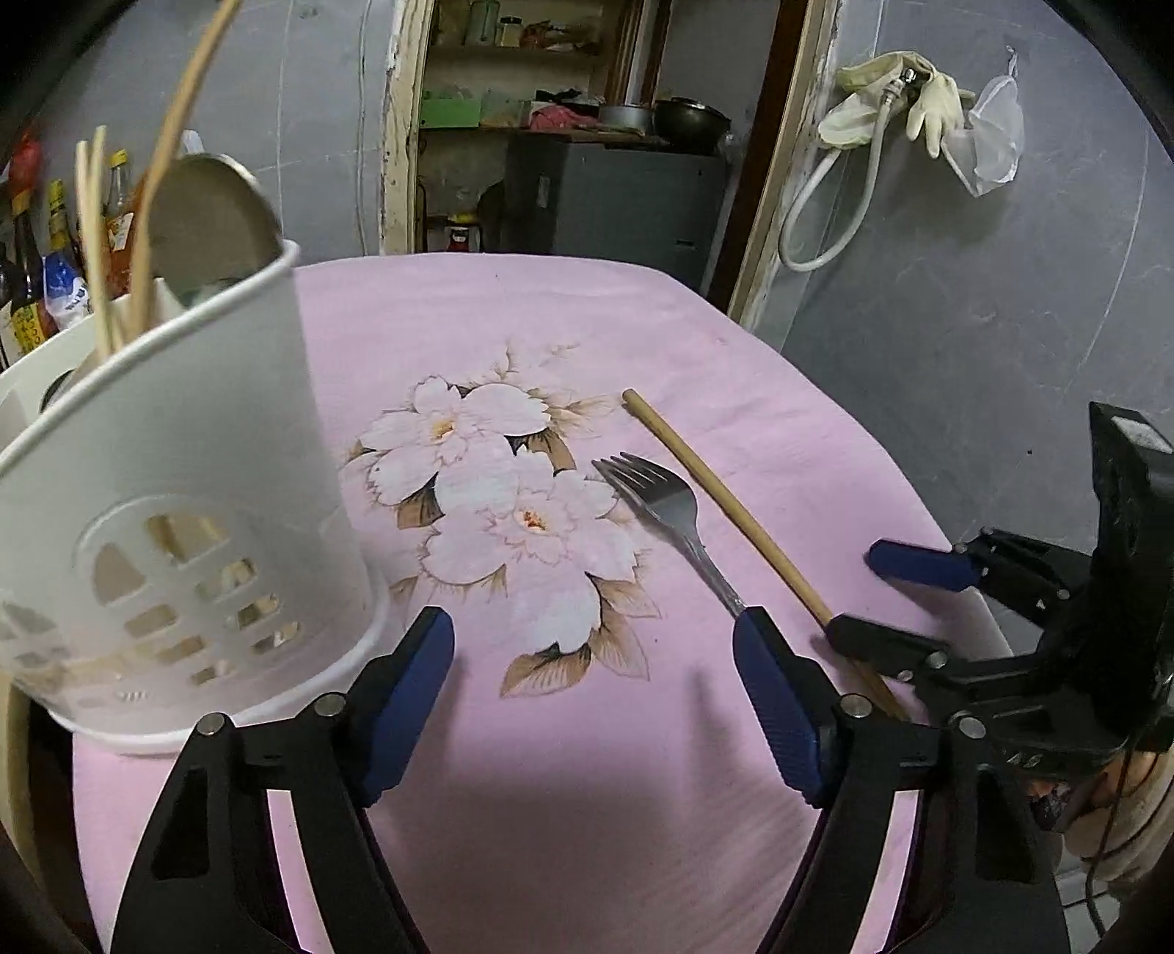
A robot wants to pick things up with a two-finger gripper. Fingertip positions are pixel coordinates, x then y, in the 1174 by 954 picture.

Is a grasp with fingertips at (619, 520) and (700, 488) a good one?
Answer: Yes

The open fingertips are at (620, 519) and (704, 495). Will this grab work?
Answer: Yes

